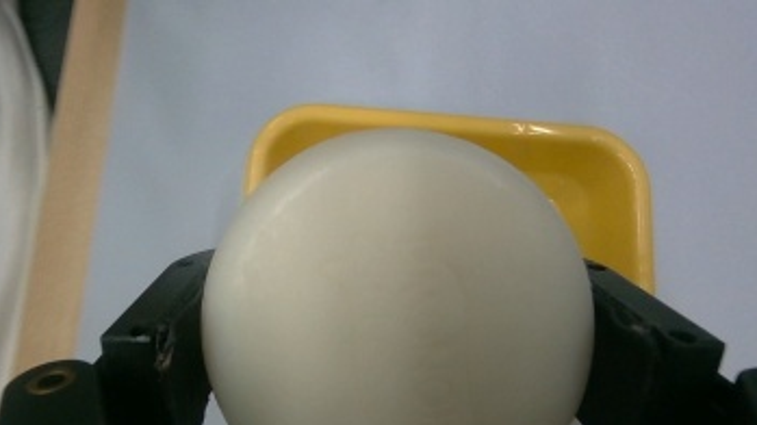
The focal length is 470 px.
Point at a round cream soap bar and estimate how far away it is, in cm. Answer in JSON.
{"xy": [398, 328], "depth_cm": 7.0}
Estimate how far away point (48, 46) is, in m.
0.25
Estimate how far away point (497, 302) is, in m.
0.07
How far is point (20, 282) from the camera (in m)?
0.20
